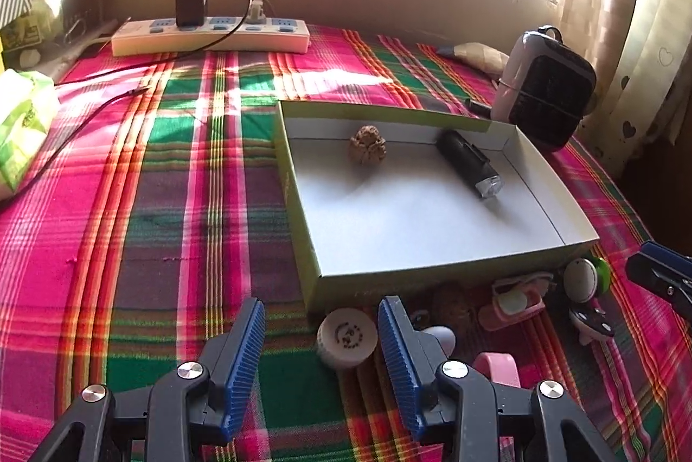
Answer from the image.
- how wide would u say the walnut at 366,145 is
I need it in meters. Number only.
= 0.026
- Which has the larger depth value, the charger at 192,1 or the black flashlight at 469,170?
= charger
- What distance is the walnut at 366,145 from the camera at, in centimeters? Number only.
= 22.9
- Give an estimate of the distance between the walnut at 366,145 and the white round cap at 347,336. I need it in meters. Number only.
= 0.137
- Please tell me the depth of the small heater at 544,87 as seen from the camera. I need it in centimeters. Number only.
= 28.3
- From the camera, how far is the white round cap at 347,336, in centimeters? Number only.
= 14.3
